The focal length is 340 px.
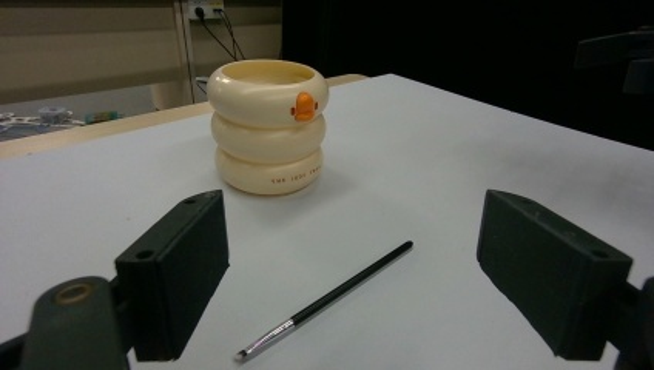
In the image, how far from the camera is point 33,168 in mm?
297

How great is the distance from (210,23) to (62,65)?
23.68 inches

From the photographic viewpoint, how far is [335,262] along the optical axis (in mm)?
237

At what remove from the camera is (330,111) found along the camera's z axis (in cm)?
48.4

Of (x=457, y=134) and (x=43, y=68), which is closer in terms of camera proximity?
(x=457, y=134)

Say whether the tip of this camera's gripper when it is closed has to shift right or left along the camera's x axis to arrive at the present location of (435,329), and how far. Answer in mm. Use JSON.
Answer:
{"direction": "right", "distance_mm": 56}

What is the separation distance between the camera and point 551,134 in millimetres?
474

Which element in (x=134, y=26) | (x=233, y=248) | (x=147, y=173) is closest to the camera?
(x=233, y=248)

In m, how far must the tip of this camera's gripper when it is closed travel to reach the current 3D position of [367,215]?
0.176

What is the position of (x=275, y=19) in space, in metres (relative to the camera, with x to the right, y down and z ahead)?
(-0.259, -0.836, 1.675)

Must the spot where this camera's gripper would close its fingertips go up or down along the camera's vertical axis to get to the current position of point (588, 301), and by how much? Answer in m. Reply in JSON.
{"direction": "down", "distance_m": 0.017}

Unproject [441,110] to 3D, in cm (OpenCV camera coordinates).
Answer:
(18.1, -11.9, 52.6)

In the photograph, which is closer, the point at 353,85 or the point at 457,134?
the point at 457,134

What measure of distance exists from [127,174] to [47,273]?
0.120 meters

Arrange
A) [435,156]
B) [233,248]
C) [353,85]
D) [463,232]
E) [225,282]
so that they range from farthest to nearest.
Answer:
[353,85], [435,156], [463,232], [233,248], [225,282]

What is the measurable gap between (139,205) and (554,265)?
11.01 inches

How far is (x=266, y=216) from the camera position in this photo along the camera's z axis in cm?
27.3

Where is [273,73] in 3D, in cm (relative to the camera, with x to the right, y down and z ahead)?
(-5.0, -10.6, 31.6)

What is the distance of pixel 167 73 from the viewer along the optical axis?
1.500 meters

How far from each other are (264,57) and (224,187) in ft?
5.243

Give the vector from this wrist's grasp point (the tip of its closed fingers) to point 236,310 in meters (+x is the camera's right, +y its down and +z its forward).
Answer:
(-0.063, 0.066, 0.083)

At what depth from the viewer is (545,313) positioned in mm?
78

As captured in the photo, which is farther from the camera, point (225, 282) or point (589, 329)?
point (225, 282)

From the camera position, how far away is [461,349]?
7.47 inches

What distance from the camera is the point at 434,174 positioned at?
35.8 cm

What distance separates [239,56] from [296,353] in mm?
1681

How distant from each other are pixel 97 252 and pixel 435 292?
228mm
